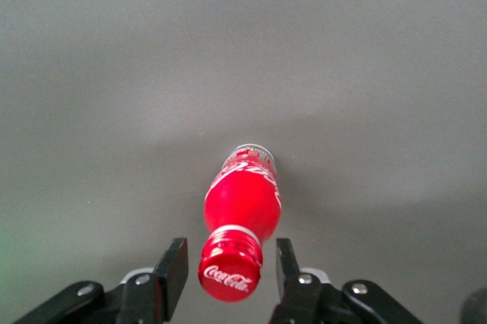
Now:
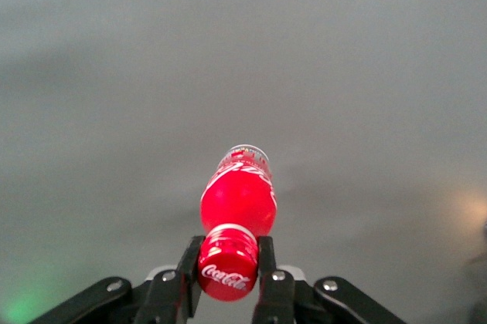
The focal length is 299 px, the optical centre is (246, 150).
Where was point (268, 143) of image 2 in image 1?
[285, 36]
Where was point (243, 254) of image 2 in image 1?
moved
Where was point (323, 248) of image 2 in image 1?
[373, 218]
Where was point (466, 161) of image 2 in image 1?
out of view
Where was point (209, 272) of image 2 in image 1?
moved
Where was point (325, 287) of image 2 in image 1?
on the gripper
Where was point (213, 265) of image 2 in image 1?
moved
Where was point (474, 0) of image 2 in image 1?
out of view
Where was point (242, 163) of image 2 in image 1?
moved
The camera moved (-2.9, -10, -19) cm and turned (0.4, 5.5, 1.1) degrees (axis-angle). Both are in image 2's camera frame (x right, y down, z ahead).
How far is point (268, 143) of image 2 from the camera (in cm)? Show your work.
Same point in image 1: (285, 36)
Lens distortion: small
Corrected for the turn = (285, 36) rotated by (-0.4, -5.5, -1.1) degrees = (254, 39)
Shift in y = 39 - 143 = -104 px
Pixels from centre = 39 - 150 = -111 px
Depth = (focal length · move down - pixels from centre · move ahead) / shift = (299 · (-10) - (-111) · (-19)) / (-104) = (-2990 - 2109) / (-104) = -5099 / (-104) = 49.0 cm
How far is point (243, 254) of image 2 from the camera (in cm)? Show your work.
Same point in image 1: it moved, so can't triangulate
Estimated depth ≈ 12.5 cm
